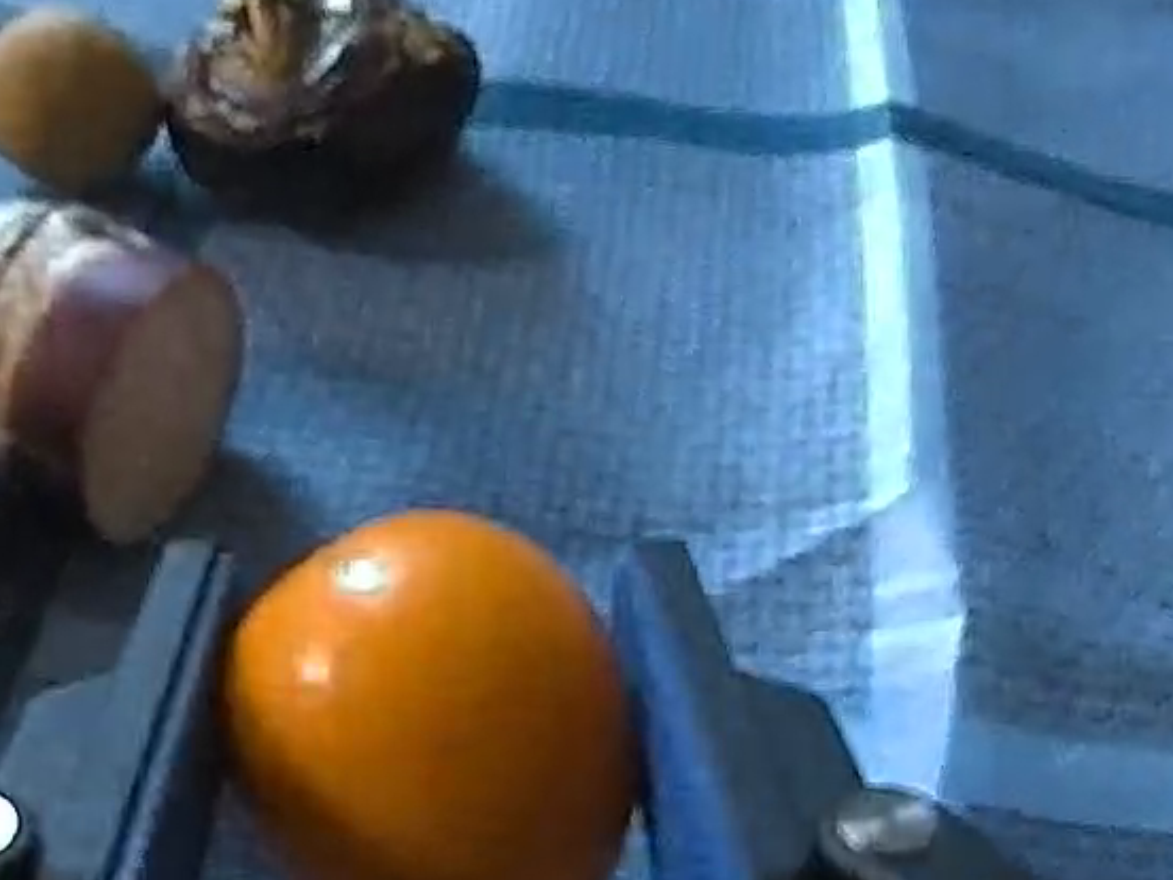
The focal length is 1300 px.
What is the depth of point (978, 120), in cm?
19.6
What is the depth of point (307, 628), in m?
0.101
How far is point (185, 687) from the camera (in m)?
0.096
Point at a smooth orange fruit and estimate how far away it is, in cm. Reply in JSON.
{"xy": [426, 698], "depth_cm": 9.5}
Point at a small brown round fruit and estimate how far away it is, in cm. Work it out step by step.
Location: (58, 83)
Opposite edges: (11, 165), (118, 30)
Apparent span = sqrt((118 - 11)^2 + (165 - 30)^2) = 172 px
Real span: about 2.5 cm
Distance = focal length * real span / apparent span = 1300 * 2.5 / 172 = 18.9 cm
